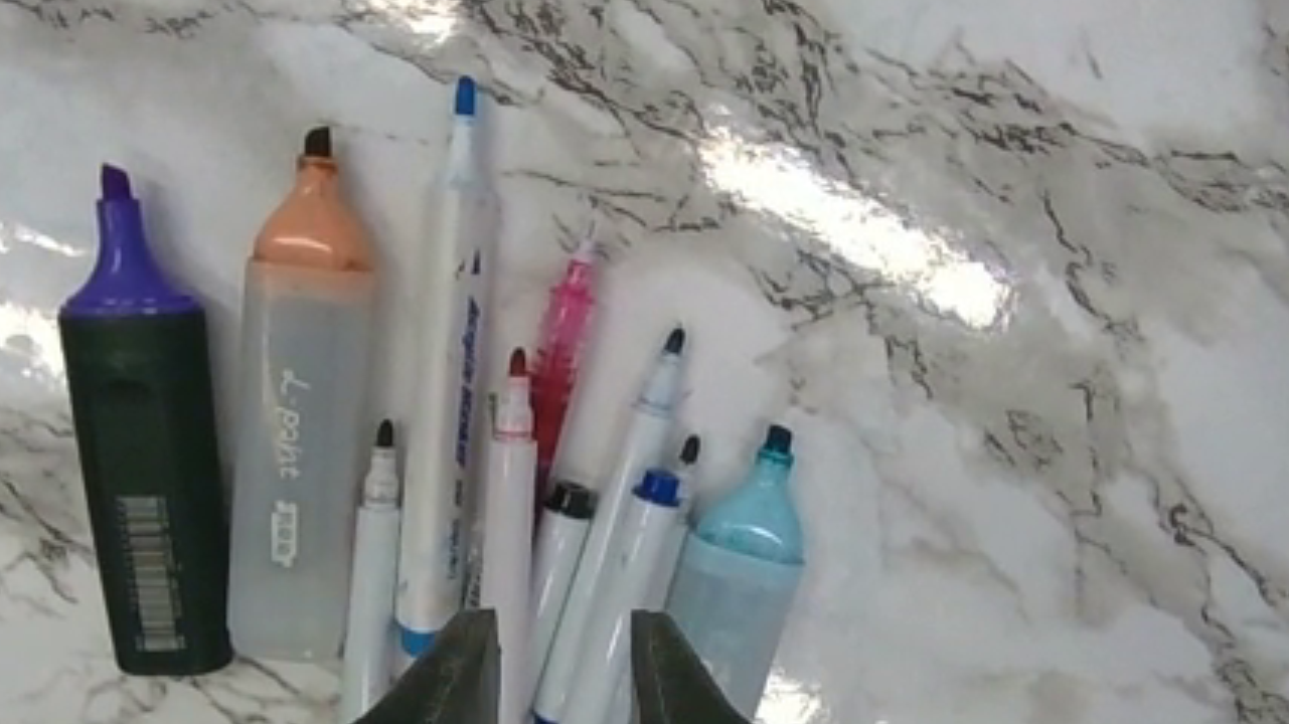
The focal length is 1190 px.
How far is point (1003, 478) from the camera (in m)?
0.238
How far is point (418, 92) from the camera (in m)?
0.223
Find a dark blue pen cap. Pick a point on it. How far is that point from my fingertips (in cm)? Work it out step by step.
Where the fingertips would meet: pixel (563, 640), depth ≈ 14.9 cm
Dark blue pen cap: pixel (131, 282), depth ≈ 21.9 cm
Forward = object depth - fingertip depth = 21.9 - 14.9 = 7.0 cm
Right of the fingertips ≈ -8.3 cm
Down from the fingertips ≈ -5.7 cm
Straight-line distance = sqrt(forward^2 + right^2 + down^2) = sqrt(7.0^2 + (-8.3)^2 + (-5.7)^2) = 12.3 cm
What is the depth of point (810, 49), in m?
0.221
